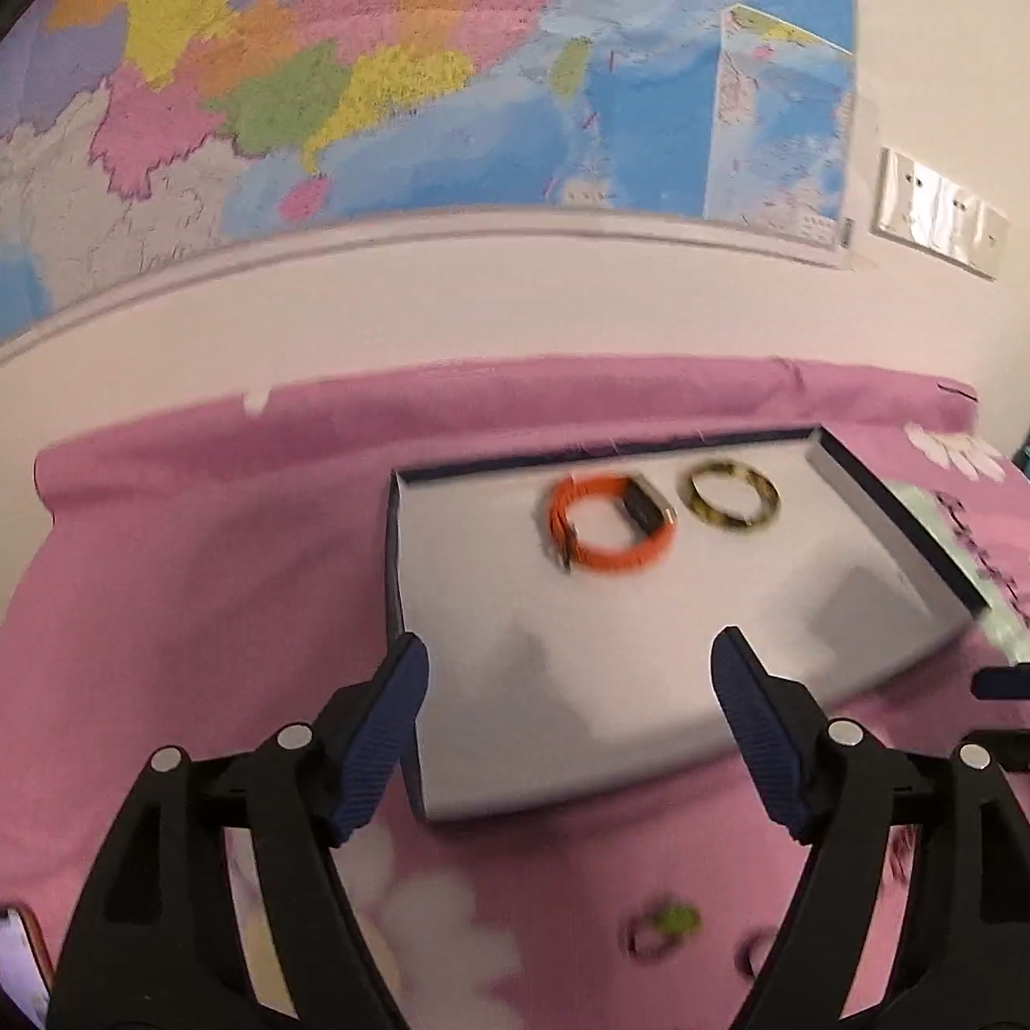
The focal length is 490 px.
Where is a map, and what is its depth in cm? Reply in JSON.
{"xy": [697, 130], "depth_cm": 25.5}
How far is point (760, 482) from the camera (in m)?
0.302
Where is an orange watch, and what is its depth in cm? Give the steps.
Location: (644, 505)
Edge pixels: (548, 523), (675, 523)
Size in pixels = 675 - 548 = 127 px
Real size ~ 6.4 cm
Distance from the camera = focal length * real size / size in pixels = 490 * 6.4 / 127 = 24.7 cm
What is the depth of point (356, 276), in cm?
27.7
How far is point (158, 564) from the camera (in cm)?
21.7
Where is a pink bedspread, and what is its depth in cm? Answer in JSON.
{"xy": [200, 595], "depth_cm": 20.6}
